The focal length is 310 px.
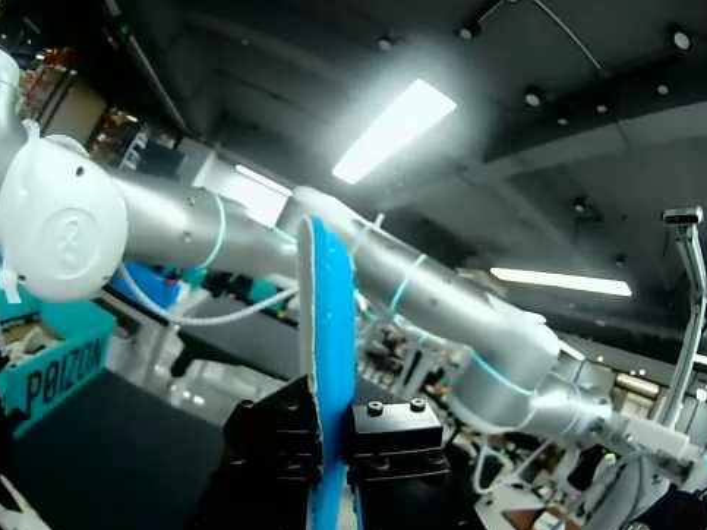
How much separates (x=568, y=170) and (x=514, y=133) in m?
0.677

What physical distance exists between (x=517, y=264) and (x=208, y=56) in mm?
5053

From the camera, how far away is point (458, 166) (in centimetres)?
281.6

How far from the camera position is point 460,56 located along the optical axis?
5.703 ft

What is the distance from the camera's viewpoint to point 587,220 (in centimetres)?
262.4

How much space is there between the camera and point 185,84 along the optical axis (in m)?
3.102

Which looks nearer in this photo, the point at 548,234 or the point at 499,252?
the point at 548,234

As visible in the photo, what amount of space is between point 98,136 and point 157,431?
454.3 centimetres

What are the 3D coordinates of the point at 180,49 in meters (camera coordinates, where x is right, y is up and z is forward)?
(-2.004, 2.602, 2.595)

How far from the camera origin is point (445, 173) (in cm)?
297.2

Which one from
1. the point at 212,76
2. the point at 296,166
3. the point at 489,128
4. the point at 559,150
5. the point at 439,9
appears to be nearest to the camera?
the point at 439,9

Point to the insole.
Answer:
(321, 346)

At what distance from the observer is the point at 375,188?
425.6 centimetres

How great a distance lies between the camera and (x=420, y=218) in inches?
185.92

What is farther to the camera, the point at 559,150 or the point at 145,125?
the point at 145,125

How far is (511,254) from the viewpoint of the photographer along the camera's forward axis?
404.4cm

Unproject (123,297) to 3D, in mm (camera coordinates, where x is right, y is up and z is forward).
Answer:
(-1128, -166, 1217)

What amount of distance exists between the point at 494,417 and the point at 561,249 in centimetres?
366.0
